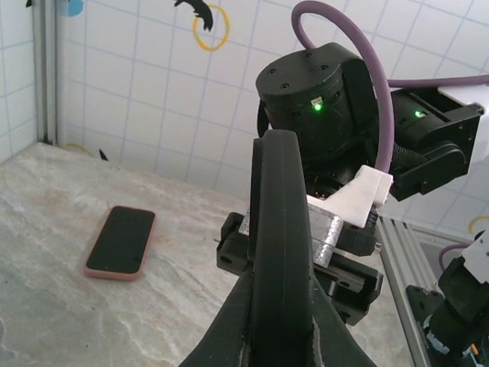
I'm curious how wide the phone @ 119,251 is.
I'd say 7.4 cm.
